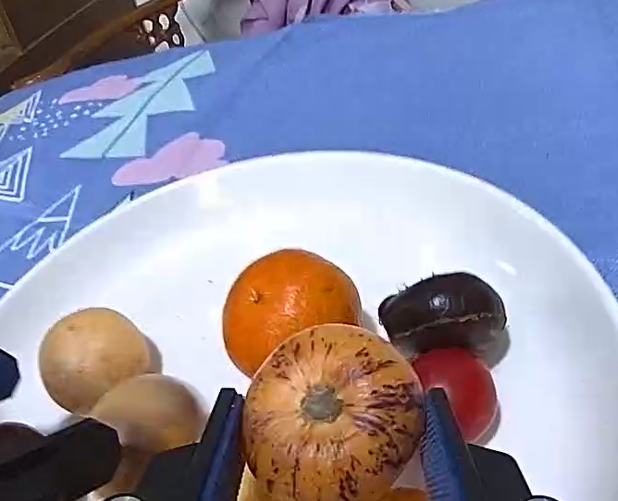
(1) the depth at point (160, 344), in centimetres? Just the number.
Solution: 23.2
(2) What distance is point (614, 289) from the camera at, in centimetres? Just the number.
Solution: 19.8
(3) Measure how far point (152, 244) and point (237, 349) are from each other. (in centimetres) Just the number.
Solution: 9.8
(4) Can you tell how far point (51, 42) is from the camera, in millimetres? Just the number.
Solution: 1075
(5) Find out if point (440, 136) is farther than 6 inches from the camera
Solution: yes
